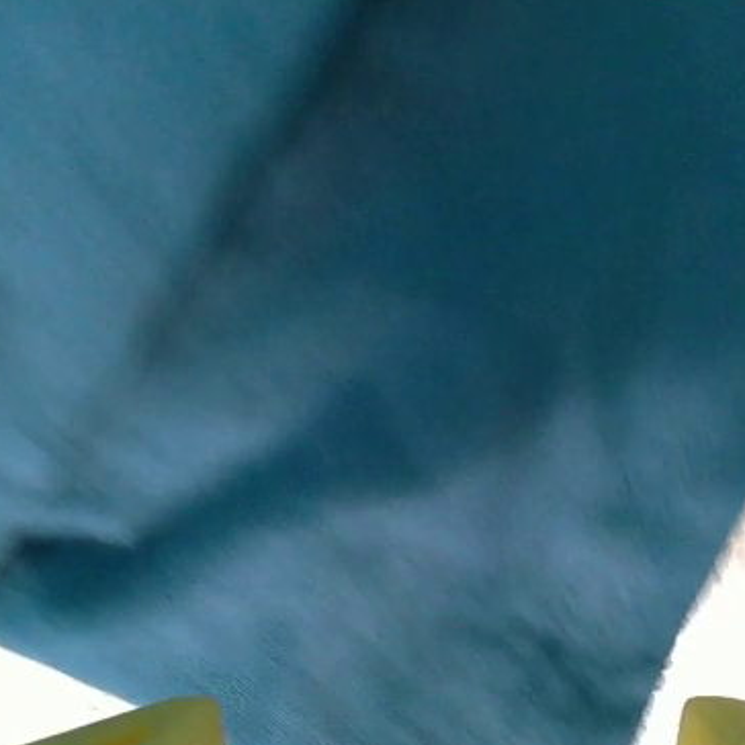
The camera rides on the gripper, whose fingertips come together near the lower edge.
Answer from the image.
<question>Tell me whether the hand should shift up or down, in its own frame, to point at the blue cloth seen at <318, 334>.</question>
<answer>Up</answer>
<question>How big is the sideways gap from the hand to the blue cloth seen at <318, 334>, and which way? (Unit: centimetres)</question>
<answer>Left 2.1 cm</answer>
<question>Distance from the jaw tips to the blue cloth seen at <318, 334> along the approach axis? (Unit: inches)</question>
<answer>2.2 in</answer>
